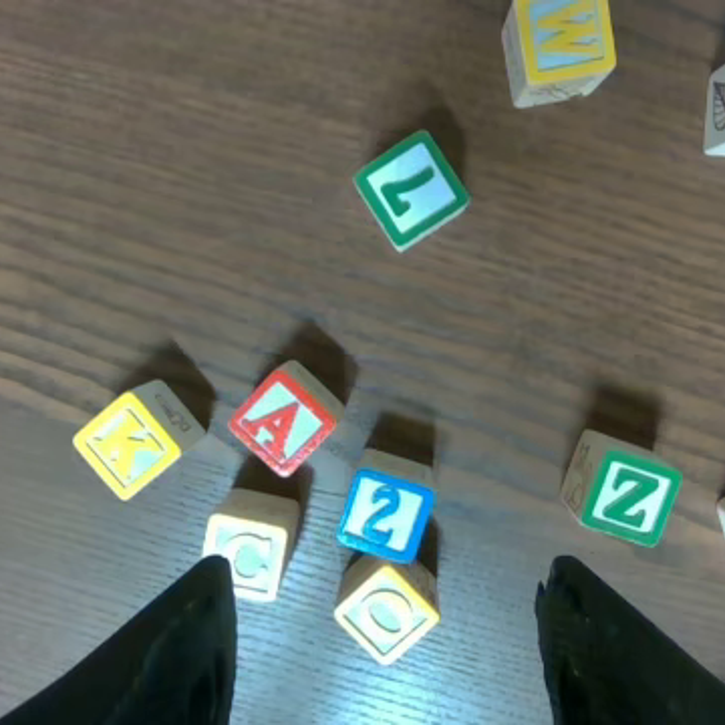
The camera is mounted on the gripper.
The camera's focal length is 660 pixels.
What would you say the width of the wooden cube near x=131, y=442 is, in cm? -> Something like 4.0 centimetres.
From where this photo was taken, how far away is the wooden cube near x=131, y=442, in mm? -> Estimated at 236 millimetres.
